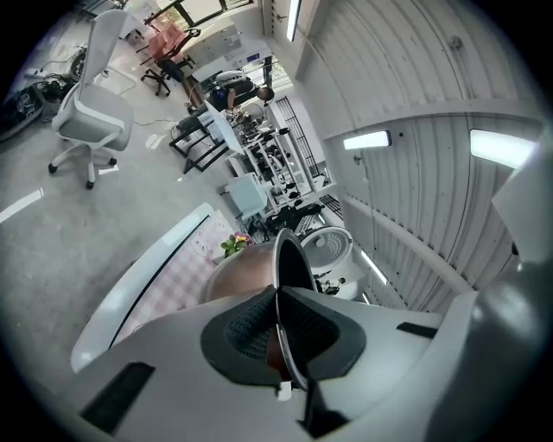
point (371, 192) or point (289, 171) nearer camera - Point (371, 192)
point (158, 186) range from camera - 1.01 metres
point (366, 221) z-depth - 3.18 metres
